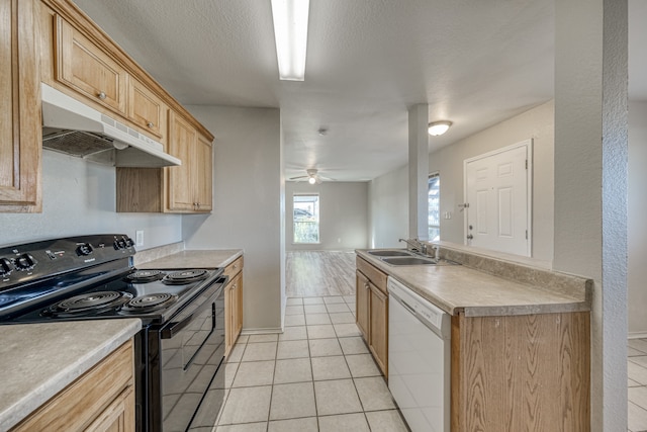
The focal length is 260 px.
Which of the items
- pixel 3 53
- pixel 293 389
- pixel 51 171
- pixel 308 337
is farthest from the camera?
pixel 308 337

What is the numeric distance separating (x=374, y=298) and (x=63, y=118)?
2.08m

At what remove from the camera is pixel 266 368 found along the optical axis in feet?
7.07

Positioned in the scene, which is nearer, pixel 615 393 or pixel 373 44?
pixel 615 393

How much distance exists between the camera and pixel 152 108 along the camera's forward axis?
1.71m

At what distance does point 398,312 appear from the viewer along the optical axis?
1.60 metres

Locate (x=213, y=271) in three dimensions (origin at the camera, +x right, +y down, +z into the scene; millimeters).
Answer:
(-739, 375, 1770)

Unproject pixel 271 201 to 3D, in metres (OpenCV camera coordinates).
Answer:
(-0.55, -0.15, 2.79)

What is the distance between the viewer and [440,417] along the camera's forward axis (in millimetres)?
1137

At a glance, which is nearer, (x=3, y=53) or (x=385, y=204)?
(x=3, y=53)

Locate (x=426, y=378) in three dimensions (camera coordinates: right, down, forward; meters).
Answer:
(0.49, 0.78, 1.26)

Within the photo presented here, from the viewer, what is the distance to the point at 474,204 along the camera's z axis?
3.71 meters

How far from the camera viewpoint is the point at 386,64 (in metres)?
1.98

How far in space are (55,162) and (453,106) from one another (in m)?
3.22

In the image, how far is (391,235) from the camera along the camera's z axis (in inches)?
267

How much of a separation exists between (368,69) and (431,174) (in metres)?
3.48

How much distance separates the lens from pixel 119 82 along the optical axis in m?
1.40

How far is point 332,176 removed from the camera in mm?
7438

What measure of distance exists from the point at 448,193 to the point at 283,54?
143 inches

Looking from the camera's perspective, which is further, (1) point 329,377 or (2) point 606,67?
(1) point 329,377

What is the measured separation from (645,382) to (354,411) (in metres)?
2.20

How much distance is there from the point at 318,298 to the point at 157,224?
96.1 inches

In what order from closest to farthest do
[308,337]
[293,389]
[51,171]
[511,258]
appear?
1. [51,171]
2. [511,258]
3. [293,389]
4. [308,337]
